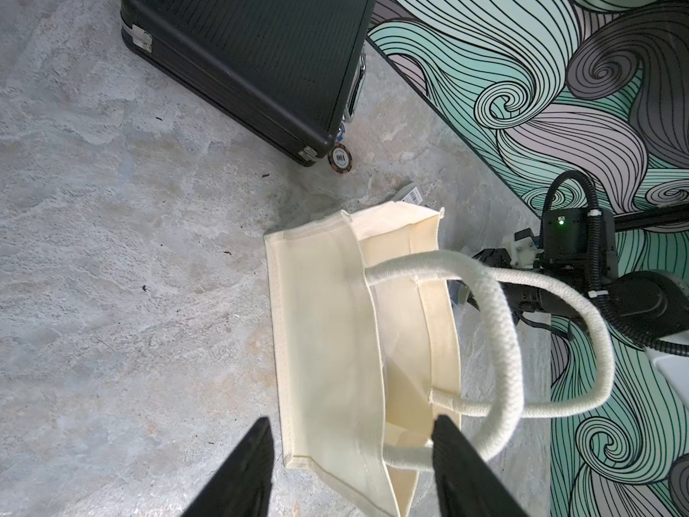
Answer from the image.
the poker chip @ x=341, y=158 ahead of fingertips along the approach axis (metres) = 0.38
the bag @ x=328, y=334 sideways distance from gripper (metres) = left: 0.02
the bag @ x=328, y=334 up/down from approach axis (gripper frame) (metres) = down: 0.09
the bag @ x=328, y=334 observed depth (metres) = 0.27
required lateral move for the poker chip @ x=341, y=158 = left
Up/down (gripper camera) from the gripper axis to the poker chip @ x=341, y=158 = up
